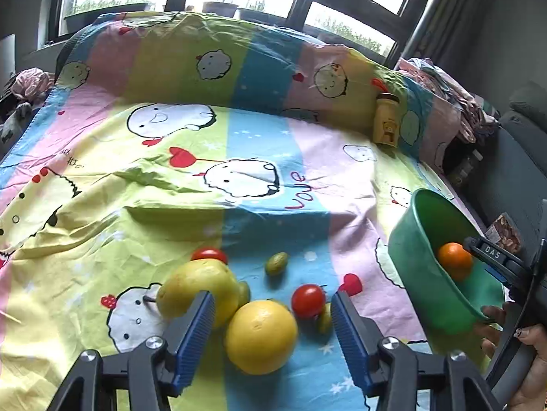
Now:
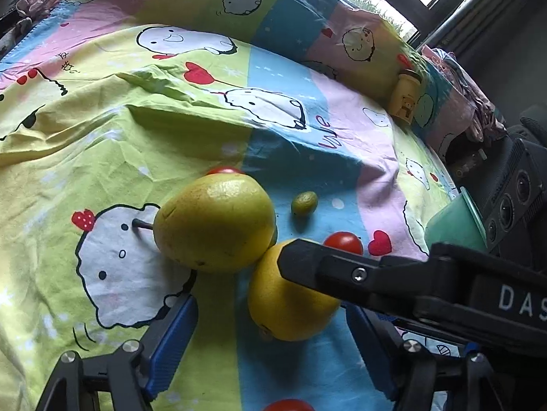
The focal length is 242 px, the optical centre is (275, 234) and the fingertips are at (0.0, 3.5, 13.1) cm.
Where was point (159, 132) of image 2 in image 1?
[153, 225]
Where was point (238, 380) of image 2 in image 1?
[226, 403]
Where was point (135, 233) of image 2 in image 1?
[146, 306]
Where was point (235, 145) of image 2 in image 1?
[213, 226]
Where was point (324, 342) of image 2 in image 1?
[296, 374]
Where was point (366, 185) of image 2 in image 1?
[338, 232]
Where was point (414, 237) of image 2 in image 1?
[386, 272]
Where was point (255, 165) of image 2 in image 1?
[231, 240]
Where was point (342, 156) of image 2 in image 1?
[309, 213]
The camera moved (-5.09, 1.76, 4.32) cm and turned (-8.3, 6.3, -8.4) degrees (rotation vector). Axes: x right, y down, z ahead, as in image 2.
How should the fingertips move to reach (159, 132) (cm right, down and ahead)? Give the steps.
Same point in image 1: (153, 225)
Lens distortion: noticeable, but triangulation still works here
With the camera's turn undone = (153, 225) rotated by (8.3, -6.3, 8.4) degrees = (120, 166)
Disparity in x = 120 - 159 = -39 px
Pixels from centre = 120 - 275 = -155 px
Depth = (focal length · move right - pixels from centre · move ahead) / disparity = (242 · (-5.09) - (-155) · 4.32) / (-39) = (-1231.78 - (-669.6)) / (-39) = -562.18 / (-39) = 14.4 cm
Right of the camera ≈ -8.2 cm
Down from the camera ≈ -7.2 cm
From the fingertips = (right, down, depth) - fingertips = (-8.2, -7.2, 14.4) - (0.0, 3.5, 13.1) = (-8.2, -10.7, 1.3) cm
Would the fingertips close on that exact spot? no
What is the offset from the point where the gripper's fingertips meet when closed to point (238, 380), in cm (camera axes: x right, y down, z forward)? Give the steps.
Same point in image 1: (226, 403)
Lens distortion: too large to triangulate
Depth by eye ≈ 11.6 cm
Right of the camera ≈ -2.1 cm
Down from the camera ≈ 8.1 cm
From the fingertips = (right, down, depth) - fingertips = (-2.1, 8.1, 11.6) - (0.0, 3.5, 13.1) = (-2.1, 4.6, -1.5) cm
Would the fingertips close on that exact spot? no
